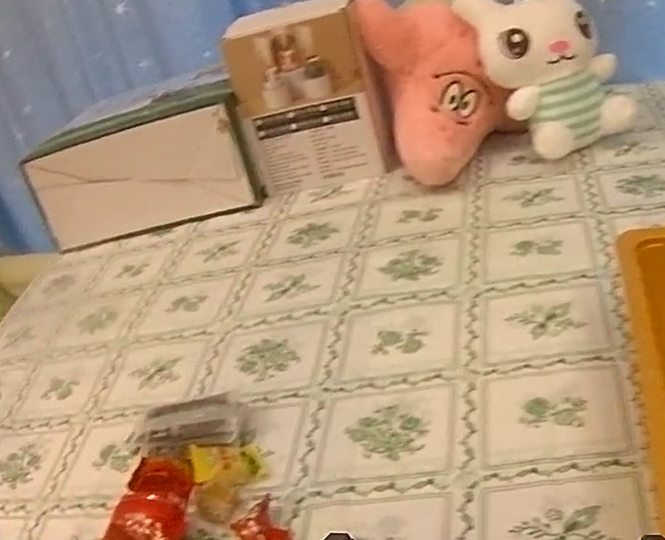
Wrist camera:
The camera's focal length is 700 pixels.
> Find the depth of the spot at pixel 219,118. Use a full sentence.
From where the picture was taken, the spot at pixel 219,118 is about 714 mm away.
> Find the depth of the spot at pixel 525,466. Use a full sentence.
From where the picture was taken, the spot at pixel 525,466 is about 364 mm away.
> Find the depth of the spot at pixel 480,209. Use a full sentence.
From where the picture was taken, the spot at pixel 480,209 is about 613 mm away.
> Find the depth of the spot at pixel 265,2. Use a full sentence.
From where the picture was taken, the spot at pixel 265,2 is about 1043 mm away.
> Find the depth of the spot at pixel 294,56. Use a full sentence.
From where the picture was taken, the spot at pixel 294,56 is about 688 mm away.
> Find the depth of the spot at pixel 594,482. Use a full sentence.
From where the picture was taken, the spot at pixel 594,482 is about 339 mm away.
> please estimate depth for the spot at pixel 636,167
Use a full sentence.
The camera sees the spot at pixel 636,167 at a depth of 610 mm.
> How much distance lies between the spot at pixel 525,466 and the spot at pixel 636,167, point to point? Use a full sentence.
The distance from the spot at pixel 525,466 to the spot at pixel 636,167 is 363 mm.
